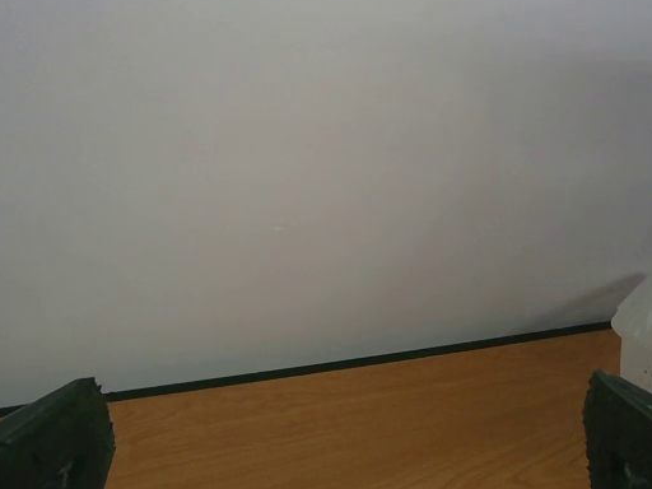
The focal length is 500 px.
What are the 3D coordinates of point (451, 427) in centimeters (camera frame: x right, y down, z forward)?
(14.1, 20.5, 56.2)

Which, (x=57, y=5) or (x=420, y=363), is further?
(x=420, y=363)

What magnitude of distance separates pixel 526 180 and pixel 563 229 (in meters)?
0.118

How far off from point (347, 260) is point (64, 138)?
0.323 m

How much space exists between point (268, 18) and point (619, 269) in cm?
65.3

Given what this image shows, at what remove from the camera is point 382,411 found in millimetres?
573

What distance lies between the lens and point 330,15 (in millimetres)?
455

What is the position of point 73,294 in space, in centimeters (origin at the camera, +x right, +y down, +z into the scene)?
(-26.0, 5.1, 51.7)

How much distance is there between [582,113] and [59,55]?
0.569 m

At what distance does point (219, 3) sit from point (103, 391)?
17.48 inches

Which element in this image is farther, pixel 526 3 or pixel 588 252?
pixel 588 252

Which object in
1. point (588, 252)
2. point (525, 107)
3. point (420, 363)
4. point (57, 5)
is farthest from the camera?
point (588, 252)

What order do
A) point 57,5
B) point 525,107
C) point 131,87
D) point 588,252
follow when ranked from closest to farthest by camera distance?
point 57,5 → point 131,87 → point 525,107 → point 588,252

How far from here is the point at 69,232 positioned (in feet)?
1.588

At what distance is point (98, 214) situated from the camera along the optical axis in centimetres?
48.4

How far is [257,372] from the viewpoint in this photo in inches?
25.01

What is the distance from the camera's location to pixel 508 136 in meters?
0.581

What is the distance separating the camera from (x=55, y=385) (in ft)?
1.848

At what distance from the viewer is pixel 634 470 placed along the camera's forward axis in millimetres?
79

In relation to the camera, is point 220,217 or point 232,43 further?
point 220,217

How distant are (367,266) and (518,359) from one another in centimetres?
26.0

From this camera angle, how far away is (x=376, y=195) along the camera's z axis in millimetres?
566

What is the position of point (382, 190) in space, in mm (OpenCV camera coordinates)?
(65, -62, 566)
